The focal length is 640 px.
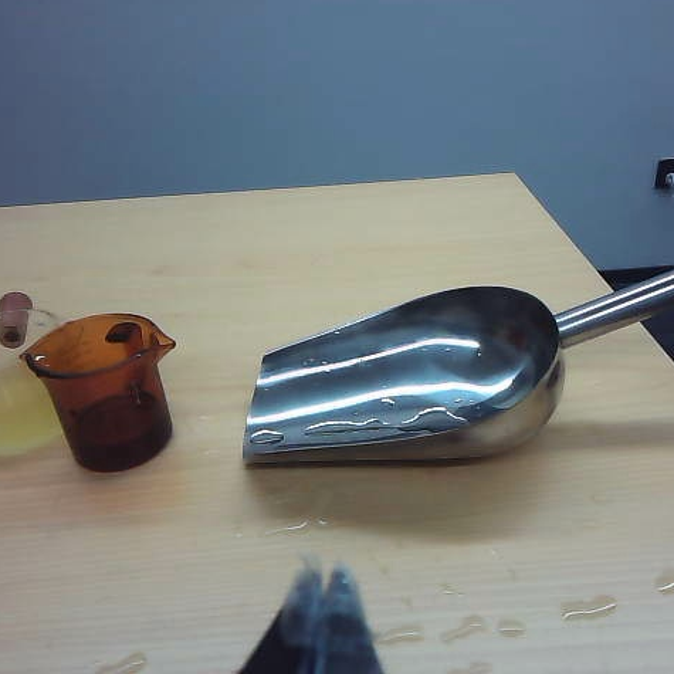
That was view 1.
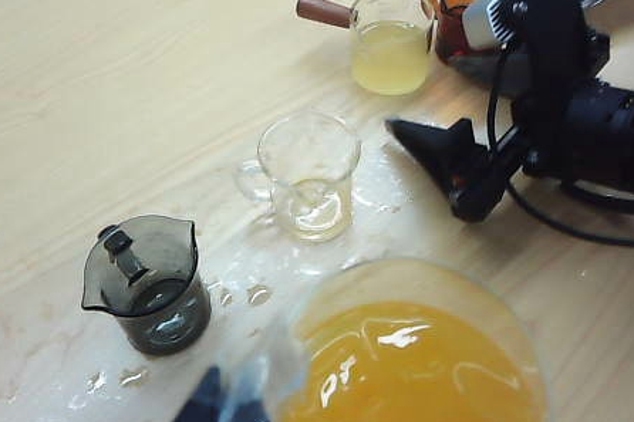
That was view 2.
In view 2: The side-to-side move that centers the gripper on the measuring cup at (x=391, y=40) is 8 centimeters right.
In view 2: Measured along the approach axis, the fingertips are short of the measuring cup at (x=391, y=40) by 37 centimeters.
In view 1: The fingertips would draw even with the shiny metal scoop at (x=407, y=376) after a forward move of 23 centimeters.
